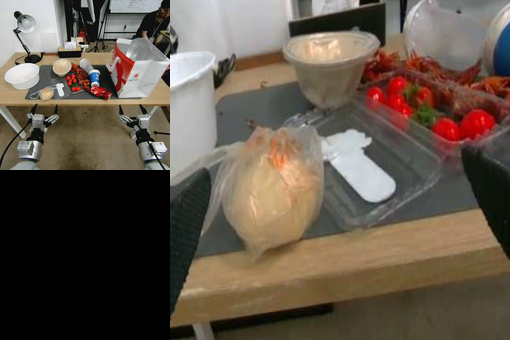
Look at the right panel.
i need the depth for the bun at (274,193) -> approx. 23.2 centimetres
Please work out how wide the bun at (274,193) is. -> approx. 8.4 centimetres
